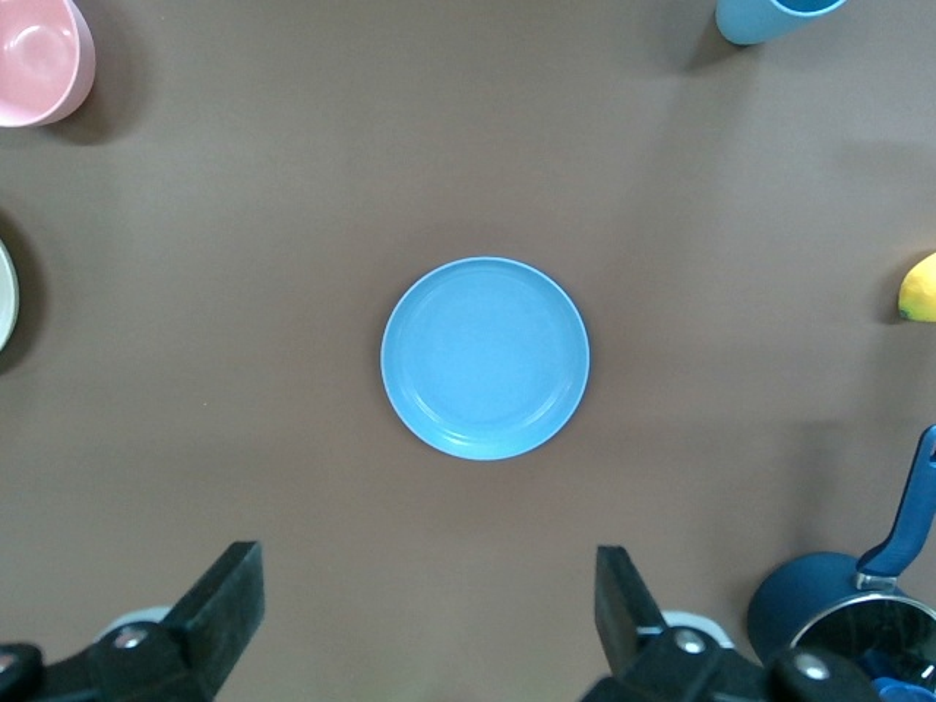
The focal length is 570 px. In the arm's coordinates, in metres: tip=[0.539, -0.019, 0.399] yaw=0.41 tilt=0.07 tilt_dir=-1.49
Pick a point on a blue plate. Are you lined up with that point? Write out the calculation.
Blue plate: at (484, 359)
Spot straight below the gripper: (465, 340)
Gap right in the image ≈ 0.018 m
Gap up in the image ≈ -0.019 m
Image right, in the arm's axes = (cos(yaw), sin(yaw)) = (cos(0.41), sin(0.41)) = (0.917, 0.399)
Image up, in the arm's axes = (-sin(yaw), cos(yaw)) = (-0.399, 0.917)
Move = gap right × image right + gap up × image up = 0.018 × (0.917, 0.399) + (-0.019) × (-0.399, 0.917) = (0.024, -0.010) m
Target = tip + move = (0.539, -0.019) + (0.024, -0.010) = (0.563, -0.029) m
Distance to move = √(0.024² + (-0.010)²) = 0.026 m
Lined up (within 0.02 m)? 0.026 ≥ 0.02, so no
